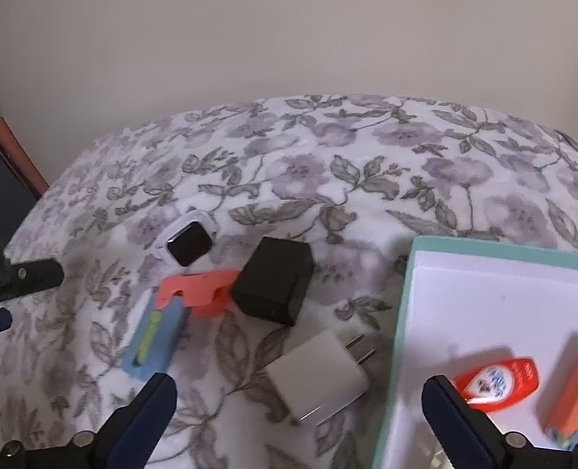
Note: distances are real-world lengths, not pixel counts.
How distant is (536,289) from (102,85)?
874 millimetres

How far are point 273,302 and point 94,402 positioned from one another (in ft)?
0.60

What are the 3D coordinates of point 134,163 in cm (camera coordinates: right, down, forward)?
(-26.0, -13.1, 45.3)

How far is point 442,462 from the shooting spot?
102 millimetres

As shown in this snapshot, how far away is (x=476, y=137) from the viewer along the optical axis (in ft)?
0.90

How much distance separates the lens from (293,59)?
0.40 meters

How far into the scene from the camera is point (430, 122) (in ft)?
1.02

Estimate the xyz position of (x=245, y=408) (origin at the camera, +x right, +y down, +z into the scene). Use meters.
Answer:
(-0.027, 0.105, 0.159)

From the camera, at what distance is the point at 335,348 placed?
0.485 ft

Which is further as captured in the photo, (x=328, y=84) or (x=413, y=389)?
(x=328, y=84)

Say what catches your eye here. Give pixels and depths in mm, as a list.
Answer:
- floral bedspread (340, 165): 288 mm
- red tube (498, 384): 110 mm
- teal-rimmed tray (399, 335): 140 mm
- white-banded watch (189, 245): 244 mm
- white plug charger (318, 379): 139 mm
- beige wall (291, 33): 372 mm

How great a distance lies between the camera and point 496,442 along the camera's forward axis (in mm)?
50

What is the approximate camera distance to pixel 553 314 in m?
0.14

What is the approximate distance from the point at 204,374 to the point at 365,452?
117 mm

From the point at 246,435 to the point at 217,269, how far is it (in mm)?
133

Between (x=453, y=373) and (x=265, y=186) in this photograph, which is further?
(x=265, y=186)

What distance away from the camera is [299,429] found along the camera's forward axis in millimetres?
144
